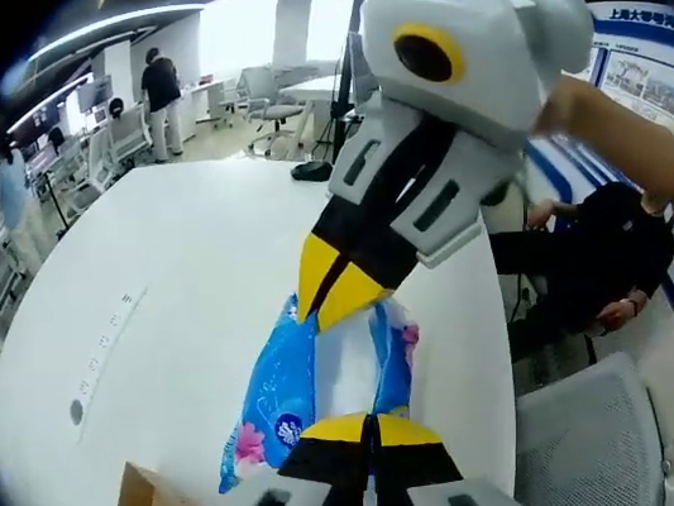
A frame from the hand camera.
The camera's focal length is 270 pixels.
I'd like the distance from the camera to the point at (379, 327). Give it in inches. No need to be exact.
I'd say 5 in.
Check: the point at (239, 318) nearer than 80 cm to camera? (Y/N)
Y.
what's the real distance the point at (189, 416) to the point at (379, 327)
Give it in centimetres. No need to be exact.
It's about 26 cm.
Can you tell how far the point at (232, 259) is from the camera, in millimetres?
Approximately 405 mm.
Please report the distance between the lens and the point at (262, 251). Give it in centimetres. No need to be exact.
Roughly 42 cm from the viewpoint.
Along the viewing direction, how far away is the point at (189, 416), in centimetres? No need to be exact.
Depth: 23 cm.
